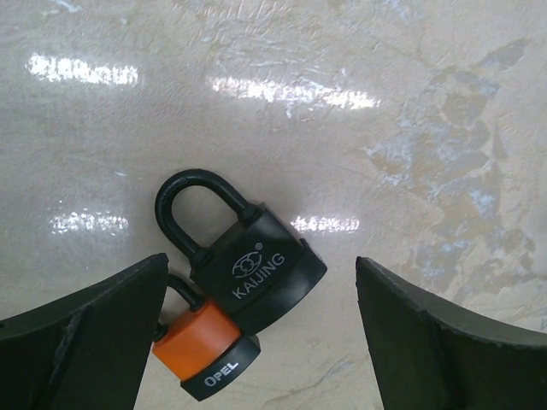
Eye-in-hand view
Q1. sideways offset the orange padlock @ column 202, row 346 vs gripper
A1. About 3.2 centimeters left.

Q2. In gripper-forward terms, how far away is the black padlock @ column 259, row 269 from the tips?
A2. Looks like 0.7 centimeters.

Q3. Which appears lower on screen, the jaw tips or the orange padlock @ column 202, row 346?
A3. In the shot, the orange padlock @ column 202, row 346 appears lower than the jaw tips.

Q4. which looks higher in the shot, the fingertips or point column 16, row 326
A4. The fingertips are higher in the shot.

